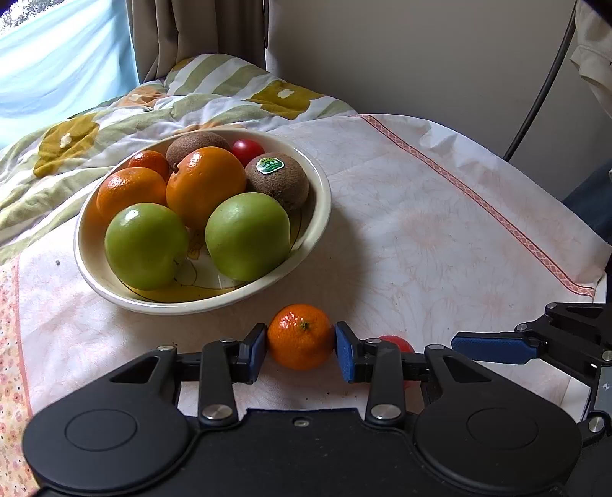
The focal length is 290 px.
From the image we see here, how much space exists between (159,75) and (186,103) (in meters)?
0.49

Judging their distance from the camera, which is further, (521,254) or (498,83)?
(498,83)

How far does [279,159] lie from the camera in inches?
7.99

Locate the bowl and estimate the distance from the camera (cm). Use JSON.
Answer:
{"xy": [321, 199], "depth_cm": 19.9}

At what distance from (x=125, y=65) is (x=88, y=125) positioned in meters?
0.64

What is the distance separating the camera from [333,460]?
0.05m

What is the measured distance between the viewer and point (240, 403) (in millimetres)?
144

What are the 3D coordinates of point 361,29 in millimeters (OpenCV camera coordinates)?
(201, -795, 702)

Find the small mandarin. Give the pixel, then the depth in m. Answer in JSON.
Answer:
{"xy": [300, 337], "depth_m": 0.133}

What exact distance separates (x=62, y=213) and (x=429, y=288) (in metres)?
0.68

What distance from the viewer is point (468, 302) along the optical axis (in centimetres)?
19.4

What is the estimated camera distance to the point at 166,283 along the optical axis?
0.16 meters

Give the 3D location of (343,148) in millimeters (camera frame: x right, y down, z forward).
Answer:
(48, -133, 306)

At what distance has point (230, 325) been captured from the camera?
172 millimetres

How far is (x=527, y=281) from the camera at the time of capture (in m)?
0.21

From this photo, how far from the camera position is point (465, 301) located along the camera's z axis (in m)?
0.20

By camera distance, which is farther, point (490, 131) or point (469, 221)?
point (490, 131)

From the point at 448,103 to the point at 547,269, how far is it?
66.0 centimetres

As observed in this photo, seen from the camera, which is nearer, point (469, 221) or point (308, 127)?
point (469, 221)
